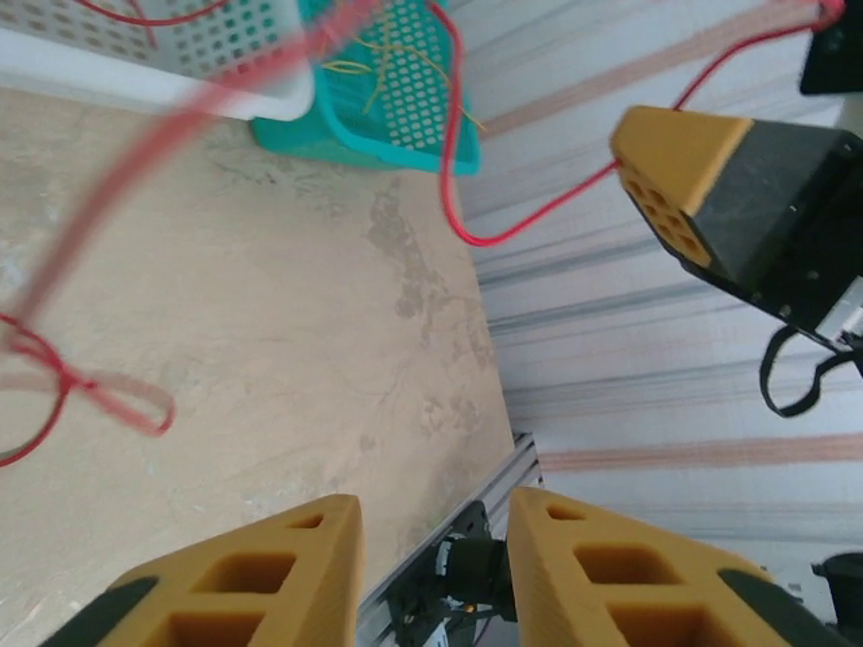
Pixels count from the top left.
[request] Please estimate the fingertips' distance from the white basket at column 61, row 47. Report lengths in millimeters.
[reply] 246 mm.
